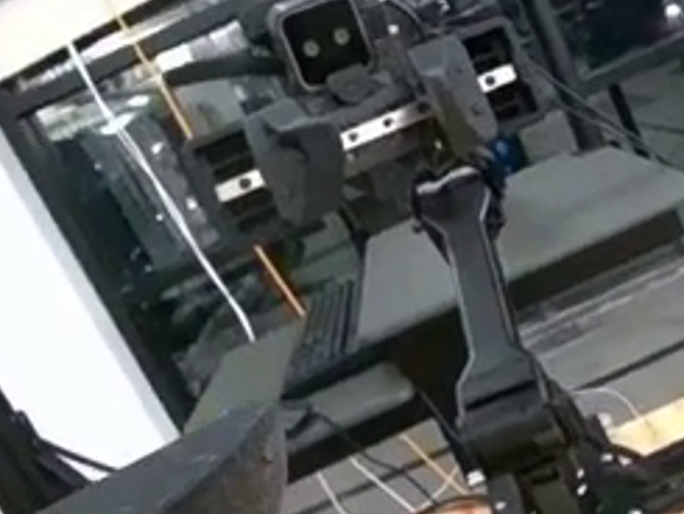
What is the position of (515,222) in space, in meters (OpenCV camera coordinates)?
(0.249, -0.050, 1.268)

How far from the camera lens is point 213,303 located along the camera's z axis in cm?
378.5

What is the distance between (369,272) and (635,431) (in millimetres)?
632

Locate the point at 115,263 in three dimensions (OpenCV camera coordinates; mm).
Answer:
(-867, 31, 3803)

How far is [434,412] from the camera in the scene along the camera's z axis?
3.581 feet

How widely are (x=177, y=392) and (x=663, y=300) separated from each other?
2010 mm

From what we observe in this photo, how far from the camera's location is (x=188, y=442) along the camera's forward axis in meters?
0.095

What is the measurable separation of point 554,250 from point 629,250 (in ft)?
0.296

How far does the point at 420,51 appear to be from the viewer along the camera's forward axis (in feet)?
1.681

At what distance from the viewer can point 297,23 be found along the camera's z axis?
21.40 inches

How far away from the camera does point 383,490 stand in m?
2.589

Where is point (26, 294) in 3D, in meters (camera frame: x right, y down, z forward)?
(-1.095, 0.138, 3.474)

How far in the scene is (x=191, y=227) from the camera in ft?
12.254

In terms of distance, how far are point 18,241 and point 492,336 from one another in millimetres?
3080

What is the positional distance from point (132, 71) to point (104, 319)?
3.180ft

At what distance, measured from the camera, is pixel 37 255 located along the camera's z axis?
3.565 meters

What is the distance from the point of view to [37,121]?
3679 mm

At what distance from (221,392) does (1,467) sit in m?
0.715
